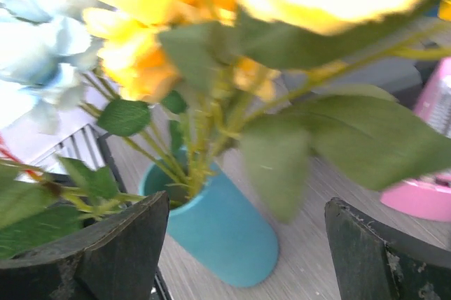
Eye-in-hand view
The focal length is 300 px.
[request] Estimate the straight-line distance from the gripper tips to the vase at (217, 225).
[reply] 13.5 cm
[request] Is the pink metronome on the left or right of the gripper as seen in the photo?
[reply] Right
[request] Tell me the along-axis distance from the gripper's tips to the pink metronome.
[reply] 11.9 cm
